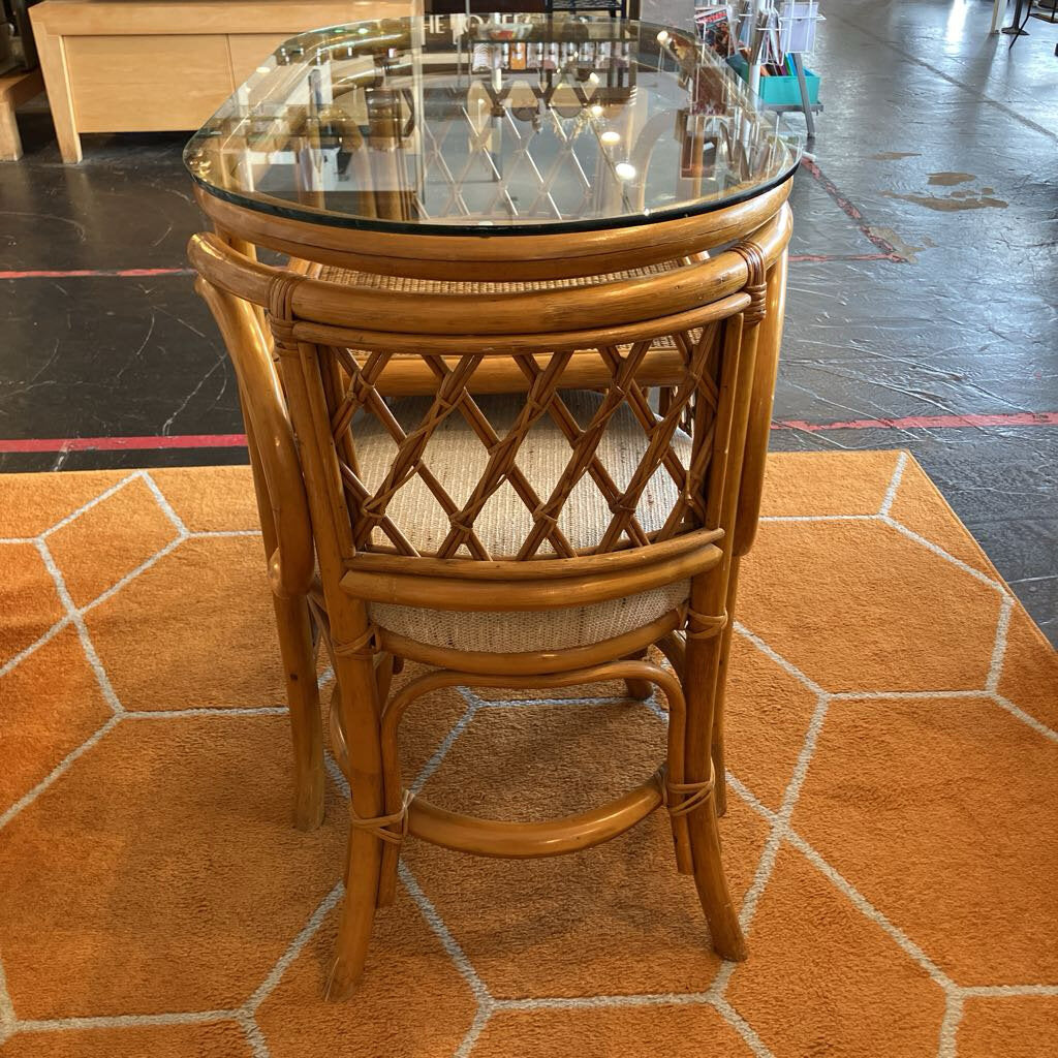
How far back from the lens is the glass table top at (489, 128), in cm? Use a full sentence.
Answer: The glass table top at (489, 128) has a depth from the camera of 219.6 cm.
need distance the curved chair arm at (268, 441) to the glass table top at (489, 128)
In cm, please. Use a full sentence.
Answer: The Euclidean distance from the curved chair arm at (268, 441) to the glass table top at (489, 128) measures 60.8 cm.
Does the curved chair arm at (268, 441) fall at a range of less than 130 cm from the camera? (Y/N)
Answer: N
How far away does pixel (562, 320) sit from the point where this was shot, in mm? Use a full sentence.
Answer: Along the camera's viewing axis, pixel (562, 320) is 1642 mm out.
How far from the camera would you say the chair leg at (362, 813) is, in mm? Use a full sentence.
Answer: The chair leg at (362, 813) lies at roughly 1987 mm from the camera.
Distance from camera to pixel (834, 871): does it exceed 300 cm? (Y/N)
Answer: N
